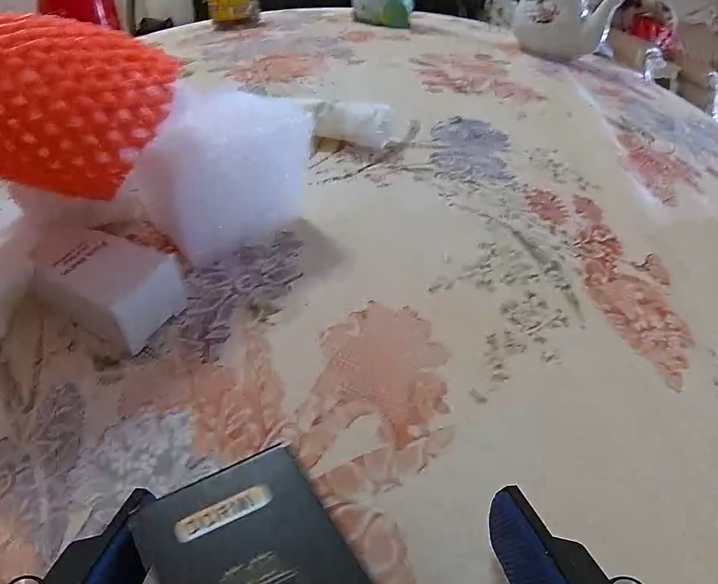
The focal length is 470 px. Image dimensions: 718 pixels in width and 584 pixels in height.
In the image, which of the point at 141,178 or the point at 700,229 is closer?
the point at 141,178

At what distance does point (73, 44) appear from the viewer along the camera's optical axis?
4.95 inches

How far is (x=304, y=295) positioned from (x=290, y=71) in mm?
360

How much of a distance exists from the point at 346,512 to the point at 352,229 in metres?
0.139

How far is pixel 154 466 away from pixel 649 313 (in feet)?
0.715

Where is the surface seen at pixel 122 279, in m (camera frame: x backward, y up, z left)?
(-0.158, 0.007, 0.087)

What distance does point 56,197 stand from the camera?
18.1 cm

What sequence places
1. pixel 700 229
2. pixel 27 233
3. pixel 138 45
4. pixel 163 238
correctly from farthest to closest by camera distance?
pixel 700 229 → pixel 163 238 → pixel 27 233 → pixel 138 45

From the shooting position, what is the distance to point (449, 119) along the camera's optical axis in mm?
353

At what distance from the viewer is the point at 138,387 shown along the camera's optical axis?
15.1 cm

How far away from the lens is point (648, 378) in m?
0.162

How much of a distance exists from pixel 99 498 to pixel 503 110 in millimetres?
411

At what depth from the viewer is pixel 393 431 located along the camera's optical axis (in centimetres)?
14.2

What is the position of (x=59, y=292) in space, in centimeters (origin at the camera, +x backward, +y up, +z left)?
(-16.1, 0.4, 12.0)

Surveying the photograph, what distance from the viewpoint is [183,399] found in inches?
5.84

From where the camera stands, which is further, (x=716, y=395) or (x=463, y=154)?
(x=463, y=154)

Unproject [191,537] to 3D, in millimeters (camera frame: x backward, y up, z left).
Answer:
(-78, -48, 33)

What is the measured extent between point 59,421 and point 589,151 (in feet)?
1.269

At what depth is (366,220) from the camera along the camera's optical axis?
233 mm

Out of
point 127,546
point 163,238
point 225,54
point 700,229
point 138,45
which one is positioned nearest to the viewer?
point 127,546

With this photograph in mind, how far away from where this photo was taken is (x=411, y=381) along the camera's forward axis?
157 millimetres

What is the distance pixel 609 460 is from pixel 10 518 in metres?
0.204

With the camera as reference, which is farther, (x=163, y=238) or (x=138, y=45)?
(x=163, y=238)
